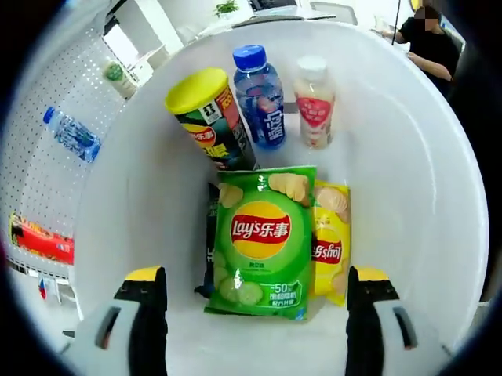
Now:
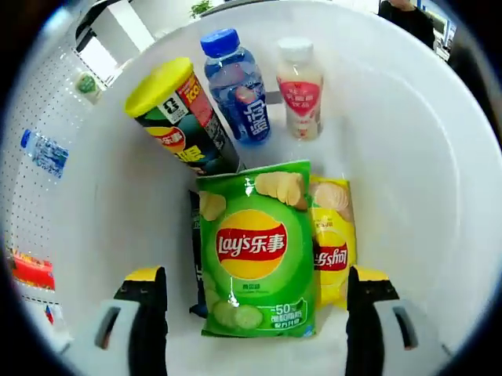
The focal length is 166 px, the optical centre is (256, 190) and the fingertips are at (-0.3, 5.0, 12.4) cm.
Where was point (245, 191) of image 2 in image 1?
[257, 187]
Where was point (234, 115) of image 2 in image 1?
[255, 121]
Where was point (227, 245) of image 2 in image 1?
[240, 228]
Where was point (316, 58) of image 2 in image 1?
[331, 76]
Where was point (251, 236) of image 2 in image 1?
[261, 222]
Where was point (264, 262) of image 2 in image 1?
[270, 244]
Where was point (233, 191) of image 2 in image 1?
[249, 185]
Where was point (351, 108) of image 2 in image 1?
[357, 124]
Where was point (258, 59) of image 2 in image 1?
[280, 72]
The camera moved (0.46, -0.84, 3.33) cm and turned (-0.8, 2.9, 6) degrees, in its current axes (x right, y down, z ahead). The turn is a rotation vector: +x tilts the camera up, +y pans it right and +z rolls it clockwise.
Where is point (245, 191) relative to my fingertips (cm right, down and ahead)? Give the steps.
Match in image 1: (257, 187)
Lens distortion: small
Corrected for the turn = (257, 187) rotated by (0.8, -2.9, -6) degrees = (248, 185)
Parallax in y = 185 - 191 = -6 px, too small to triangulate
Estimated depth ≈ 16.0 cm
Right of the camera = (x - centre x) · depth / focal length = (245 - 256) · 16.0 / 166 = -1.1 cm
Down from the camera = (y - centre y) · depth / focal length = (191 - 190) · 16.0 / 166 = 0.1 cm
From the fingertips = (right, down, depth) - fingertips = (-1.1, 0.1, 16.0) - (-0.3, 5.0, 12.4) = (-0.8, -4.9, 3.6) cm
Would the fingertips close on that exact spot? no
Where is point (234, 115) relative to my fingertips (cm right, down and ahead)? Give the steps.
Match in image 1: (255, 121)
Lens distortion: small
Corrected for the turn = (255, 121) rotated by (0.8, -2.9, -6) degrees = (239, 119)
Parallax in x = 239 - 234 = 5 px, too small to triangulate
Estimated depth ≈ 20.2 cm
Right of the camera ≈ -2.9 cm
Down from the camera ≈ -9.9 cm
From the fingertips = (right, down, depth) - fingertips = (-2.9, -9.9, 20.2) - (-0.3, 5.0, 12.4) = (-2.6, -14.9, 7.8) cm
Would the fingertips close on that exact spot? no
